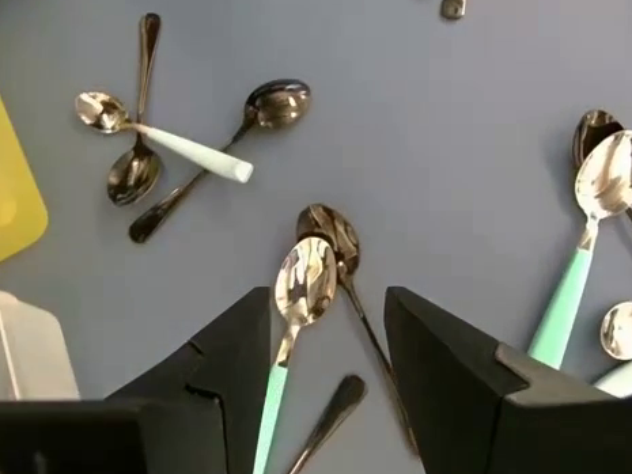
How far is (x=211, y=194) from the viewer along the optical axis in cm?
32.1

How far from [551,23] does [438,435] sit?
0.360 meters

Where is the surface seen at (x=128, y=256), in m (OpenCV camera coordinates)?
(-0.135, 0.014, 0.314)

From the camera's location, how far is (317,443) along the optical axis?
0.277 metres

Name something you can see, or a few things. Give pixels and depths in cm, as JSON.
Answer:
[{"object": "dark spoon", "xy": [328, 226], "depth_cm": 29.4}, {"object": "teal-handled spoon", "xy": [302, 288], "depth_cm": 28.9}]

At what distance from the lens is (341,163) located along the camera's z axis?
322 mm

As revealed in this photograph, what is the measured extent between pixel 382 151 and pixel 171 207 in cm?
15.8

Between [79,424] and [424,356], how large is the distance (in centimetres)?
6.5

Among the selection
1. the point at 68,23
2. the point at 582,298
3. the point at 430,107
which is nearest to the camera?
the point at 582,298

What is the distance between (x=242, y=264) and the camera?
30.8cm

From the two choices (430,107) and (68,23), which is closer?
(430,107)

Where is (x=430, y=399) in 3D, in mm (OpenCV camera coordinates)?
(21, 30, 83)

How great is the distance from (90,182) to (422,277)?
254 millimetres

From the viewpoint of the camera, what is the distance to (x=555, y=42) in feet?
1.100

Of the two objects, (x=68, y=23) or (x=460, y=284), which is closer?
(x=460, y=284)

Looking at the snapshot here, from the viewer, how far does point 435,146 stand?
32.2 cm

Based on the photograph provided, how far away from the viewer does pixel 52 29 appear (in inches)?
14.43

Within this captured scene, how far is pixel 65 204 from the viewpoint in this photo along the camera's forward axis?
0.326m
